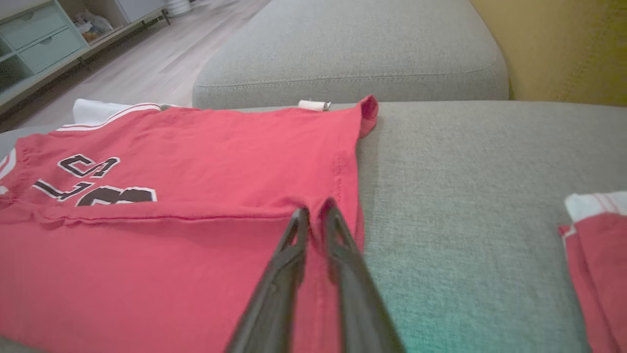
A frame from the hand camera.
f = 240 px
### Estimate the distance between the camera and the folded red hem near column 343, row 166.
6.0 inches.

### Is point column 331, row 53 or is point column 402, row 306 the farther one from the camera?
Point column 331, row 53.

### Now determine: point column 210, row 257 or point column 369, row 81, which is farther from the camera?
Point column 369, row 81.

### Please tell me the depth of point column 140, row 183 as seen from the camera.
7.3 inches.

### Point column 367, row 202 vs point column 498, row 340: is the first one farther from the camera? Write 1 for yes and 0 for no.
1

